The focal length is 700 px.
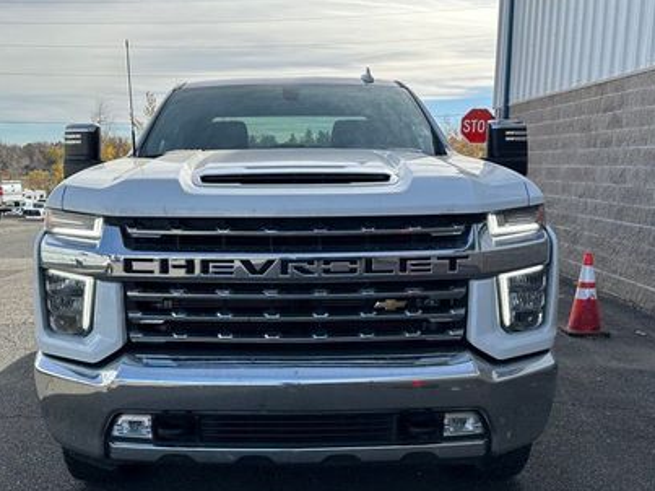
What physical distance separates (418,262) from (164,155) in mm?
1646

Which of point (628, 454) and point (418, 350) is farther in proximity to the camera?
point (628, 454)

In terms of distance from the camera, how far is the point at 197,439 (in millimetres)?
2451

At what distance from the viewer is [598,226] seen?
8.52 metres

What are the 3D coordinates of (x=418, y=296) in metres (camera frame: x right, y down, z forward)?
(0.32, 0.18, 2.52)

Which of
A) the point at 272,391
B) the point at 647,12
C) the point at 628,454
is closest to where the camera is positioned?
the point at 272,391

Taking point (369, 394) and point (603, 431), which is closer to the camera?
point (369, 394)

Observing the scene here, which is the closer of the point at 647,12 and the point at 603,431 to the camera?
the point at 603,431

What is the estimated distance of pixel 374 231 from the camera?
2.47m

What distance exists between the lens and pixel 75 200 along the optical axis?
8.43 ft

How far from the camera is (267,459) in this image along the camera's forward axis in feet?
8.01

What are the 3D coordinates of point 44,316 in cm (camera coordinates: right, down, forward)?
(-108, 27, 259)

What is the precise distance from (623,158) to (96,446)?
23.2ft

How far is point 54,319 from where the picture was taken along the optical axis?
8.46ft

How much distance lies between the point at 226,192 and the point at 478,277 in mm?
957

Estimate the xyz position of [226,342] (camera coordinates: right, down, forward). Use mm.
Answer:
(-366, 351, 2497)

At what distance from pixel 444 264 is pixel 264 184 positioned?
0.74 m

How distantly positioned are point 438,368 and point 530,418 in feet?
1.46

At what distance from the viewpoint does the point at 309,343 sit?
8.25ft

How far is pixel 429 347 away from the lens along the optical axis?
8.45 feet

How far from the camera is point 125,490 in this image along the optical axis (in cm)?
318

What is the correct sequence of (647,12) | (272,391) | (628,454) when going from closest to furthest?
(272,391), (628,454), (647,12)

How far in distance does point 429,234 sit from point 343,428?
75cm
